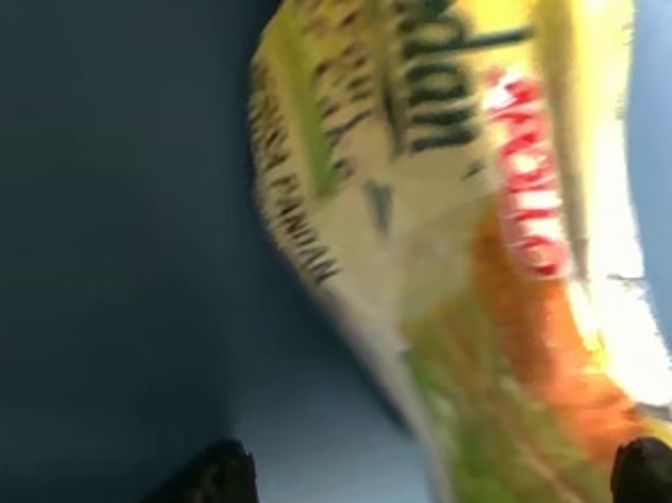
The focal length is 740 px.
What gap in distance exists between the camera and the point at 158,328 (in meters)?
0.107

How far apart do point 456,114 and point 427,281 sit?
0.022 m

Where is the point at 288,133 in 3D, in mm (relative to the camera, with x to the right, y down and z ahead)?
(-6, -15, 92)

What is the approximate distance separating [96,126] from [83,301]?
0.023m

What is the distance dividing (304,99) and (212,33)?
2.0 cm

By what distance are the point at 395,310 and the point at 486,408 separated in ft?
0.060

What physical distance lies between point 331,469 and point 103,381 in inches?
1.44

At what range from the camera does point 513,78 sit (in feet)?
0.313

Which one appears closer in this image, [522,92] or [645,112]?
[522,92]

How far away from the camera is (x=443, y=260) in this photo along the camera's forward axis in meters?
0.098

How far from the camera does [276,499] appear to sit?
0.115 meters

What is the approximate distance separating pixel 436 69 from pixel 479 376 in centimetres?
4.1

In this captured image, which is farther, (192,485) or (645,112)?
(645,112)

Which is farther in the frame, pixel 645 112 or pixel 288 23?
pixel 645 112

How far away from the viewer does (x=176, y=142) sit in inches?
4.10

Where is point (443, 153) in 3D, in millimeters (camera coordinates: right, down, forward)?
(14, -13, 96)

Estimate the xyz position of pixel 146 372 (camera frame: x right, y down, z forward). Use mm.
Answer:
(-26, 16, 107)

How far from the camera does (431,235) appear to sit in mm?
97

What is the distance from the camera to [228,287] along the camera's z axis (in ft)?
0.359

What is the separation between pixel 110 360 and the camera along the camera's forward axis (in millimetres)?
105

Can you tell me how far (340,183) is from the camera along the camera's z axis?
0.094 meters
